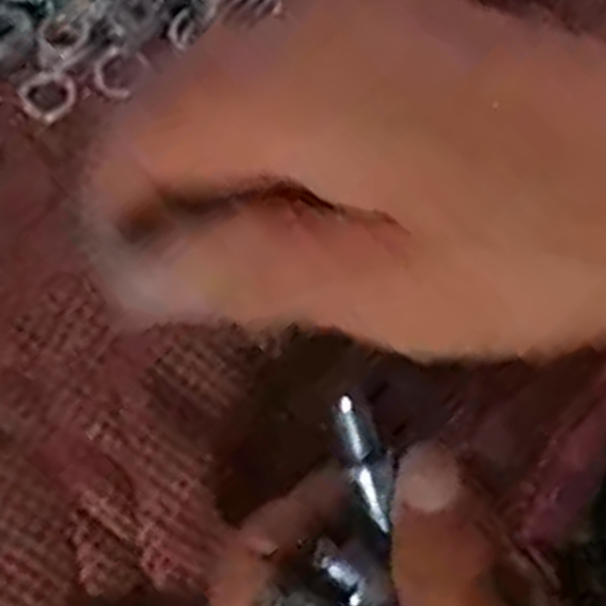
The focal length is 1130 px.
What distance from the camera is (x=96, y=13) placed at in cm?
29.1

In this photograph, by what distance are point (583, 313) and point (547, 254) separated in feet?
0.043

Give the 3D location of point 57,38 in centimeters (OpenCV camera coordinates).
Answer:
(-6.3, -6.8, 29.1)

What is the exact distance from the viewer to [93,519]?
0.865 ft

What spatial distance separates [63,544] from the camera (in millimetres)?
260

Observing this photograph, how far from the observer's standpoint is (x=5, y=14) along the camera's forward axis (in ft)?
0.957

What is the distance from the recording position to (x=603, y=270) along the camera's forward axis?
194 millimetres

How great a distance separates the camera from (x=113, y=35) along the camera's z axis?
291 mm

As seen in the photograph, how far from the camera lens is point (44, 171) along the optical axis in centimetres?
28.3

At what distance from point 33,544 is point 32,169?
0.302 ft

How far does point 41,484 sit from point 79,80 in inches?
4.03

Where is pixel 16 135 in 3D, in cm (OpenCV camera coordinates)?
(-7.2, -4.2, 28.4)

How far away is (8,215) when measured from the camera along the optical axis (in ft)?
0.917

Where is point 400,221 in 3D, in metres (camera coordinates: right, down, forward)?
(0.017, -0.014, 0.193)

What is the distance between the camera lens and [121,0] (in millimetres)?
291
